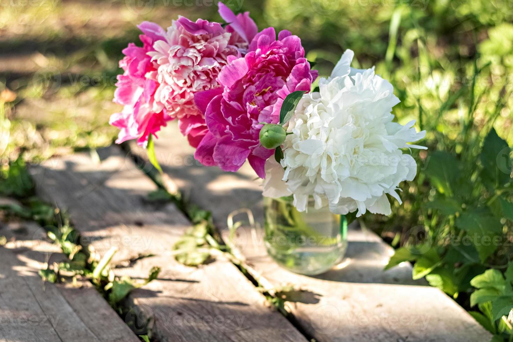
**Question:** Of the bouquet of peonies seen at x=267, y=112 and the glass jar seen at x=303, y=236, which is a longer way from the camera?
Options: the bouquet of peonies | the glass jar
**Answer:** the glass jar

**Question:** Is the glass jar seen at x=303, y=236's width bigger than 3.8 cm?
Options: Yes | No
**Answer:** Yes

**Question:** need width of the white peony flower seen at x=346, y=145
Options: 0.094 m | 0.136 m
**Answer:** 0.136 m

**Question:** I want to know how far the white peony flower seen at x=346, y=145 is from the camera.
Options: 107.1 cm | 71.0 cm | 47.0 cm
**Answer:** 71.0 cm

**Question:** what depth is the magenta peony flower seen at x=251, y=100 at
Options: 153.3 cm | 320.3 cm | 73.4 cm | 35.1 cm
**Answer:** 73.4 cm

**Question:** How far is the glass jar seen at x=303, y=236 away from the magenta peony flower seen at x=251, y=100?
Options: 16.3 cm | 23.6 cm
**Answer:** 23.6 cm

